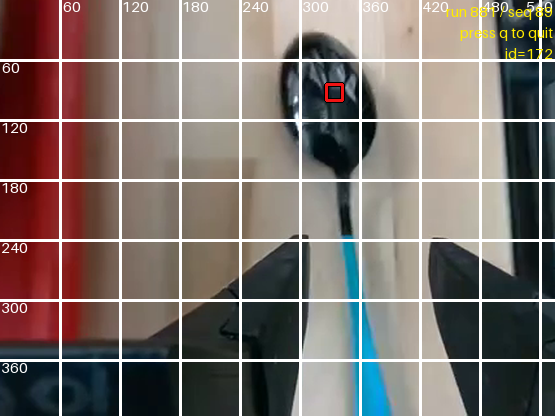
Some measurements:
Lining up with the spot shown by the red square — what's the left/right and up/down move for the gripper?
12 millimetres left and 33 millimetres up
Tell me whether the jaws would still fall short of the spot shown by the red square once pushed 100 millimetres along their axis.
no
